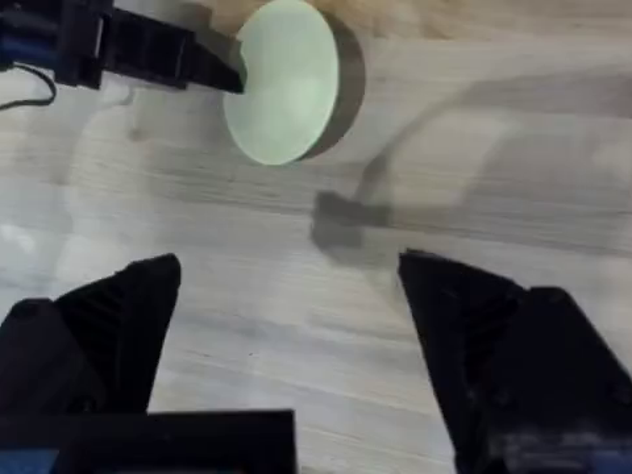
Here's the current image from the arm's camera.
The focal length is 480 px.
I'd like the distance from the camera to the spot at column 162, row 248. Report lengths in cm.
Roughly 41.6 centimeters.

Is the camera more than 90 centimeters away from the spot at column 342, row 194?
No.

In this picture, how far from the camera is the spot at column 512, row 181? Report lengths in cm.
Roughly 34.3 centimeters.

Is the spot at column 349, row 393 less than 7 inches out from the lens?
No.

